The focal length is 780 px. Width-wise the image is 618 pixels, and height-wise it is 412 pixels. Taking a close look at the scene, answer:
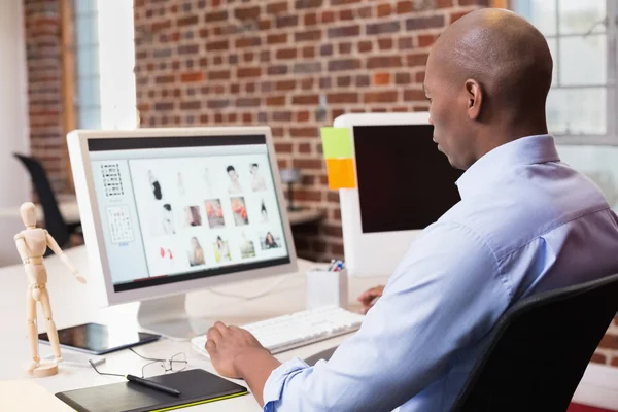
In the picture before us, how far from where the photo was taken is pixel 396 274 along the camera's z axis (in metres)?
1.03

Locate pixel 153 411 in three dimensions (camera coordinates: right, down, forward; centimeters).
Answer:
(-25, 33, 125)

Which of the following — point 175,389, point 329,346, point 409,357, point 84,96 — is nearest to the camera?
point 409,357

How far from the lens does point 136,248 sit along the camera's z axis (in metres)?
1.66

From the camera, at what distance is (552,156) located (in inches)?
44.3

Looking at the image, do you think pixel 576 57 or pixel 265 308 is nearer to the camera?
pixel 265 308

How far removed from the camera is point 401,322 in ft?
3.27

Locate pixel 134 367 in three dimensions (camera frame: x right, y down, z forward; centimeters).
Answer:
(-34, 31, 150)

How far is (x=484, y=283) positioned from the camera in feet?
3.20

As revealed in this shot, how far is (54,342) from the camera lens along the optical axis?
58.1 inches

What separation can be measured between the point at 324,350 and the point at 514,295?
692 millimetres

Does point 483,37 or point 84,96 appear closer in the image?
point 483,37

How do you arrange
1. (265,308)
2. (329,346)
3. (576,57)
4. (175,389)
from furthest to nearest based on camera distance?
(576,57)
(265,308)
(329,346)
(175,389)

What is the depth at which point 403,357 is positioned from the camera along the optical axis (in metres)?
1.00

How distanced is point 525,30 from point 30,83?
16.7 ft

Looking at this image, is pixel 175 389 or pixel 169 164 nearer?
pixel 175 389

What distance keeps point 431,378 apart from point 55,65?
5.04 m

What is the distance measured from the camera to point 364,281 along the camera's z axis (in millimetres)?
2297

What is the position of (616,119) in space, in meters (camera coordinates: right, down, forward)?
(1.24, -0.35, 3.13)

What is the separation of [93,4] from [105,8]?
0.68 ft

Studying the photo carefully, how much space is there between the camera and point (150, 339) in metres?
1.67

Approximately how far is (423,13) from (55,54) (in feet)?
9.97

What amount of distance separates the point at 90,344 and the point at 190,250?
0.96 ft
